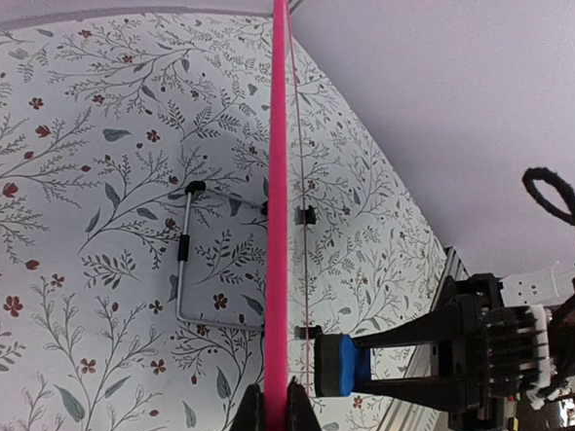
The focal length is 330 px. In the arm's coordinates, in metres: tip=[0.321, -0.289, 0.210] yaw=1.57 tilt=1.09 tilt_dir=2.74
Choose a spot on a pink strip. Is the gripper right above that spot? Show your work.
Pink strip: at (275, 360)
Spot straight below the gripper: (128, 387)
Gap right in the image ≈ -0.010 m (as if seen from straight overhead; perspective puts the point's pixel right of the landing spot)
Gap up in the image ≈ 0.009 m
Image right, in the arm's axes = (cos(yaw), sin(yaw)) = (cos(1.57), sin(1.57)) = (0.001, 1.000)
Image up, in the arm's axes = (-sin(yaw), cos(yaw)) = (-1.000, 0.001)
Move = gap right · image right + gap up · image up = -0.010 · (0.001, 1.000) + 0.009 · (-1.000, 0.001) = (-0.009, -0.010) m
Goal = tip + move = (0.321, -0.289) + (-0.009, -0.010) = (0.312, -0.299) m
Length of the move = √((-0.009)² + (-0.010)²) = 0.013 m
Lined up (within 0.02 m)? 0.013 < 0.02, so yes
